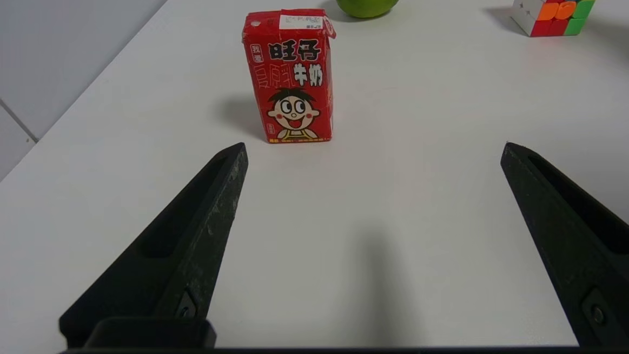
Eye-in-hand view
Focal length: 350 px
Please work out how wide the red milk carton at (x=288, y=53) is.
Around 4.8 centimetres, I'd say.

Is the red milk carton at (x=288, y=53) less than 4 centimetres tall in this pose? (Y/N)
N

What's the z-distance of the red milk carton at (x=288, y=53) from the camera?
Estimated at 20.4 centimetres.

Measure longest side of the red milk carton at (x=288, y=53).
Somewhere around 8.8 centimetres.

